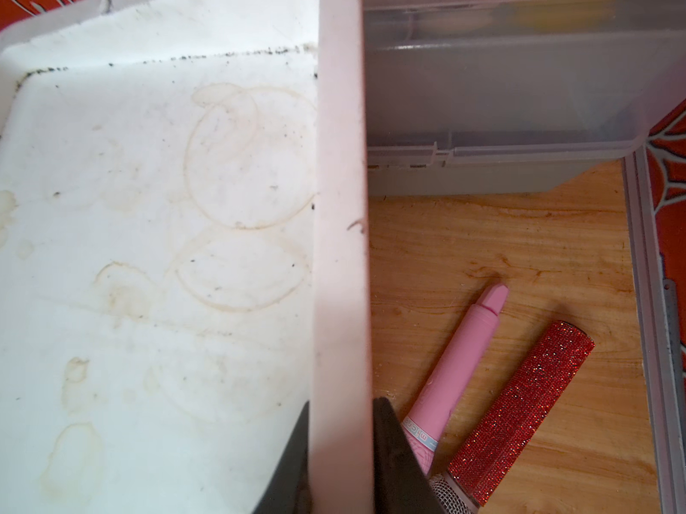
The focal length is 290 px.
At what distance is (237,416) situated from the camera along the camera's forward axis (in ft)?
0.327

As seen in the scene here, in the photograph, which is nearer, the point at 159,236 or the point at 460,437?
the point at 159,236

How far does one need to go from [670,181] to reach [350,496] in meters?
0.535

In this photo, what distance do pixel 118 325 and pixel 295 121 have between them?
103mm

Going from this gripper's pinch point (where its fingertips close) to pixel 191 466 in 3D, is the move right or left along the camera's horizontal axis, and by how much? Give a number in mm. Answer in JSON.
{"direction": "left", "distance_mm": 53}

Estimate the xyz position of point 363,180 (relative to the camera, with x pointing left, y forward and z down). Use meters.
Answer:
(-0.006, 0.077, -0.019)

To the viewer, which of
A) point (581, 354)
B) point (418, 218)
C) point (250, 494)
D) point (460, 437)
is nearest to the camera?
point (250, 494)

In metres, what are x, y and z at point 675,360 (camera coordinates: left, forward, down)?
(-0.389, 0.330, 0.113)

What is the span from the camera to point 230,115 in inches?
5.05

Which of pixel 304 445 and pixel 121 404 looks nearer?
pixel 304 445

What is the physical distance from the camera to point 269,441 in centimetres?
9.6

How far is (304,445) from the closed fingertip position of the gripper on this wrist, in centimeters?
2.6

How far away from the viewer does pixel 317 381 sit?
6.8cm

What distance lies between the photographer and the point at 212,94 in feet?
0.433

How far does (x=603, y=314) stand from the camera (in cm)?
31.6

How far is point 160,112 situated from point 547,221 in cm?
39.4

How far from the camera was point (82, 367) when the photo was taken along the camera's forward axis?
11.1 centimetres

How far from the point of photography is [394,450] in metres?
0.071

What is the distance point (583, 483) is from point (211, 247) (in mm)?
401

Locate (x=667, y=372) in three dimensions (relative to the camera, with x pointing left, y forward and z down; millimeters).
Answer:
(-378, 329, 125)

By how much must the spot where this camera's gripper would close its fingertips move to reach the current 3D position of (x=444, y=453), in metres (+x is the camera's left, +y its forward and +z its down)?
(-0.105, 0.208, 0.144)

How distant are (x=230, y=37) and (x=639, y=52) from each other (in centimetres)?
24.4

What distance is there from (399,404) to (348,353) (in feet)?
0.953

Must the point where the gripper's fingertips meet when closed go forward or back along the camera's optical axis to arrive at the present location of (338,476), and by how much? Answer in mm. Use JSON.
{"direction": "back", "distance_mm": 33}

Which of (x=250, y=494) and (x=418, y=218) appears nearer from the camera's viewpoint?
(x=250, y=494)

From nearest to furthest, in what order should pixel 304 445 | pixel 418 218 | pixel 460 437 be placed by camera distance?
pixel 304 445
pixel 460 437
pixel 418 218

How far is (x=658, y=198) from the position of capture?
1.221ft
